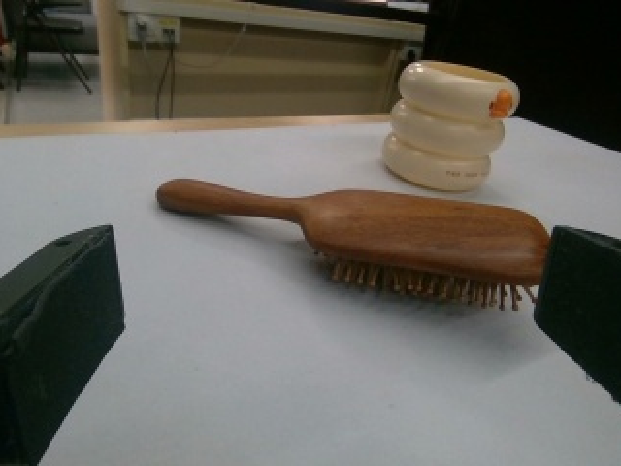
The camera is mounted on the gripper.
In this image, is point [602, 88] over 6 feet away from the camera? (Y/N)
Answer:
N
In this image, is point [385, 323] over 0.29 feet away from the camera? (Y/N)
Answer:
Y
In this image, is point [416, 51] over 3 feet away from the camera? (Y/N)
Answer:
Y
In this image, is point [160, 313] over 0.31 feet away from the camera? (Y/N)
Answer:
Y
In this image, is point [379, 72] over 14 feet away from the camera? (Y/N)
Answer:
N
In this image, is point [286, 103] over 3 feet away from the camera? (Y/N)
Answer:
Y
